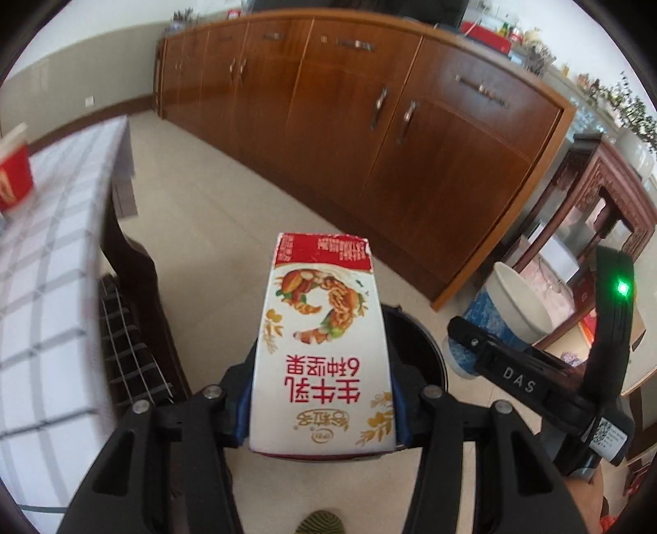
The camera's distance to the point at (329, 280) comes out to 12 cm.
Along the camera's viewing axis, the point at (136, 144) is 112 cm out.
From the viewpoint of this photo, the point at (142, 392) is 32 cm away.
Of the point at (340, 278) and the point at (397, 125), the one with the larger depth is the point at (397, 125).
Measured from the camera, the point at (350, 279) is 12 cm away.
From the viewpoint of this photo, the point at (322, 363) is 9 cm away.
